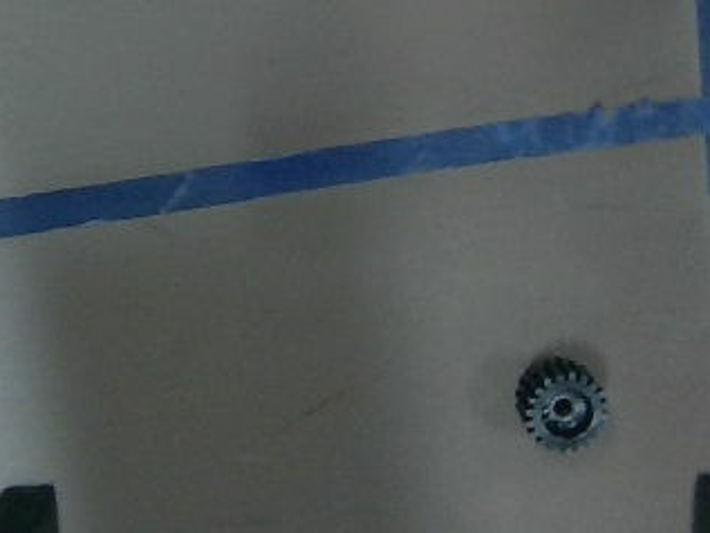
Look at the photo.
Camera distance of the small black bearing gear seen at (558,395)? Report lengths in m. about 0.268m
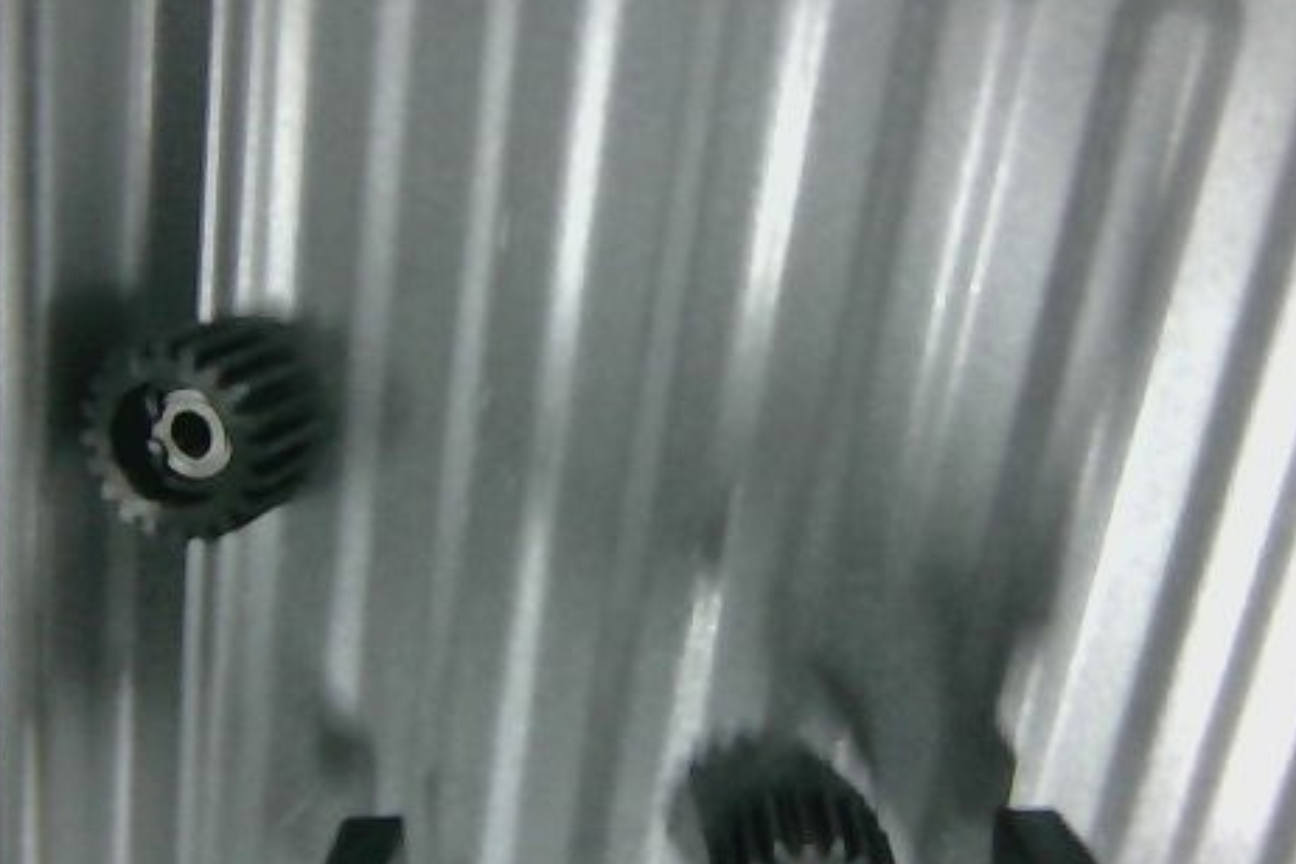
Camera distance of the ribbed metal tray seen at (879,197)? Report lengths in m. about 0.134m
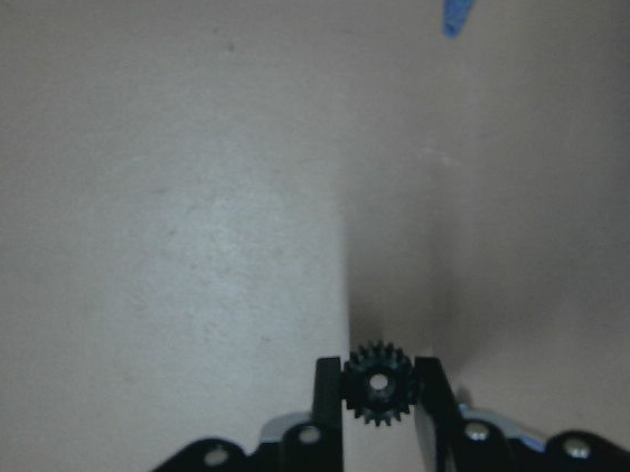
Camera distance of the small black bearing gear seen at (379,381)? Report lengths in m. about 0.148m
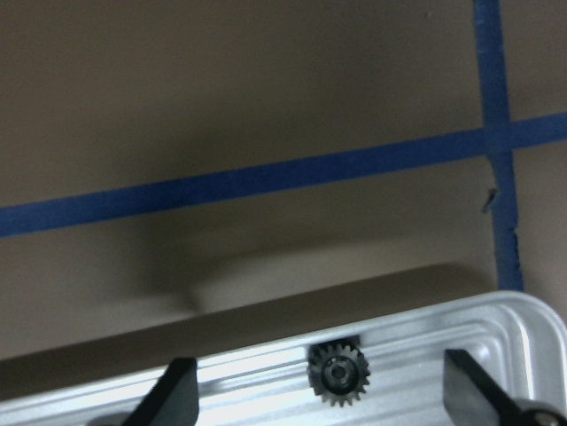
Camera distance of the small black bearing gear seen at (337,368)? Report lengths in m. about 0.145m
